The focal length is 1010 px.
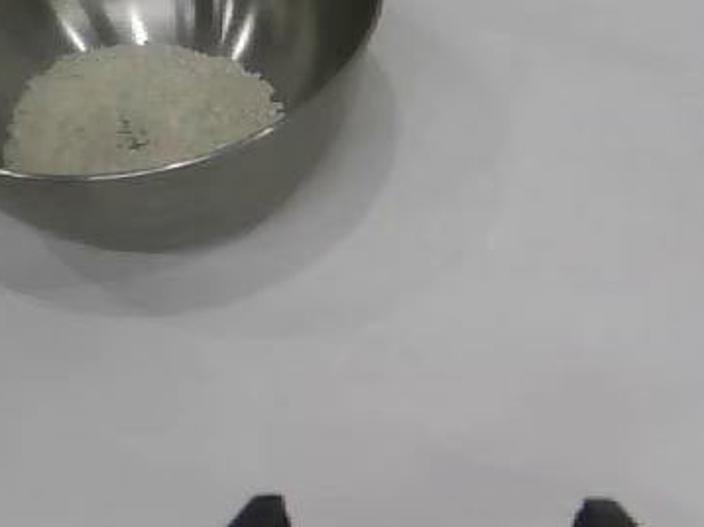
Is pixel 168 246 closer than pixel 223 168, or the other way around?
pixel 223 168

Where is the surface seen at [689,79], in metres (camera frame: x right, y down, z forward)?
(0.123, -0.067, 0.363)

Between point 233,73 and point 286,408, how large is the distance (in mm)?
142

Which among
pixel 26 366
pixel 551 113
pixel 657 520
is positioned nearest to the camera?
pixel 657 520

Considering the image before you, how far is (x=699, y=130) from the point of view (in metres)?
0.347

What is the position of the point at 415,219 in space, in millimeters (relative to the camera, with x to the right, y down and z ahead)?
(21, -15, 333)

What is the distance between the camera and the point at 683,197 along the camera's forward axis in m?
0.329

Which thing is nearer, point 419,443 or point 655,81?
point 419,443

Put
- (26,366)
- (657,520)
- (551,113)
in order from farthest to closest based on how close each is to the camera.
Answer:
(551,113) → (26,366) → (657,520)

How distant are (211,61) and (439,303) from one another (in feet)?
0.450

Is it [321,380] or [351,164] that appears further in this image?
[351,164]

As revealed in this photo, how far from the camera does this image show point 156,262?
1.082 feet

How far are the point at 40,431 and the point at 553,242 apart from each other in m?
0.165

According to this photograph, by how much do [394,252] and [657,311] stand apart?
0.085 m

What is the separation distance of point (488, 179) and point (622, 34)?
91 millimetres

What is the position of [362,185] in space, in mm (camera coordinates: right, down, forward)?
(4, -26, 344)

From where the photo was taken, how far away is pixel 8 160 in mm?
354

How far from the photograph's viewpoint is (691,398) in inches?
11.11

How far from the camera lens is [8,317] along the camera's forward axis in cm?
32.1

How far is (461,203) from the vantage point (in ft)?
1.100

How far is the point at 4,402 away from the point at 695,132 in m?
0.240

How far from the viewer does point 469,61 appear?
378 mm

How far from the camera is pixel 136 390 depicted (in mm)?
301
